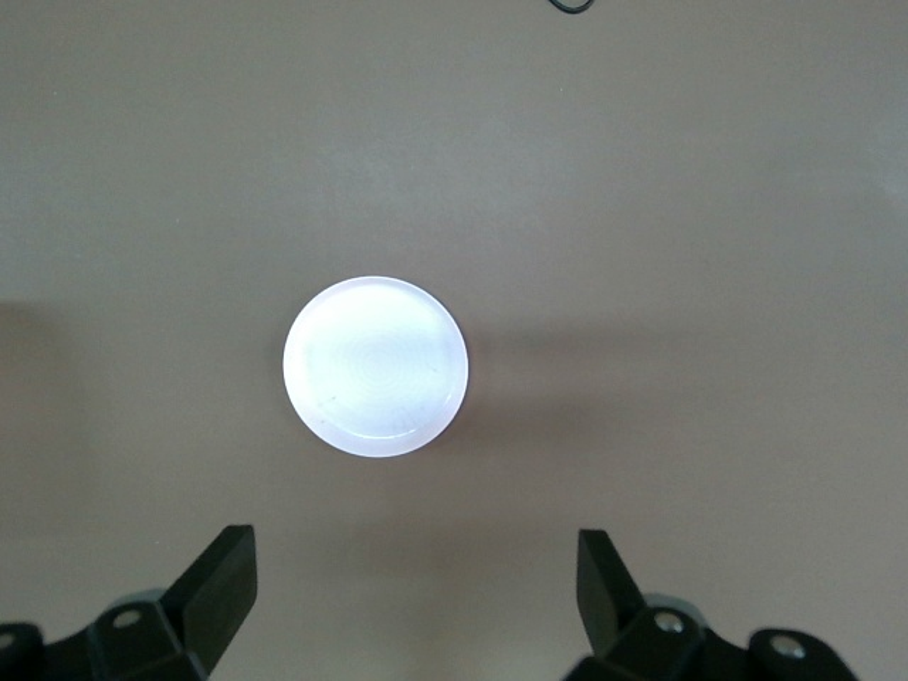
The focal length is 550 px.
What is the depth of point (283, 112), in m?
0.526
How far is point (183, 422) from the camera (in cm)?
57.4
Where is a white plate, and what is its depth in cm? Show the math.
Position in the image: (376, 369)
Edges: (284, 366), (467, 366)
Size in the image = 467 - 284 = 183 px
Physical size ~ 18.3 cm
Distance from the camera = focal length * physical size / size in the image = 550 * 18.3 / 183 = 55.0 cm
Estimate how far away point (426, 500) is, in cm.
58.4
